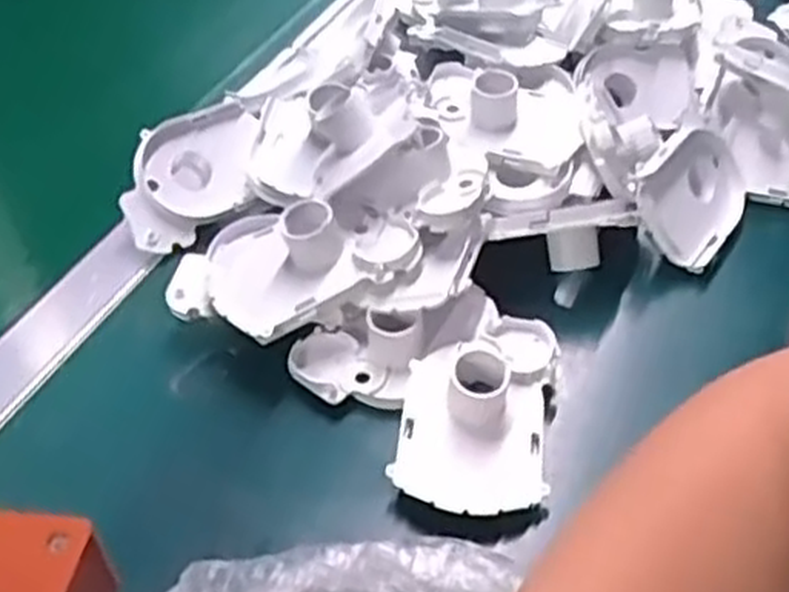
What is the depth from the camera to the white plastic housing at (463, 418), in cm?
44.1
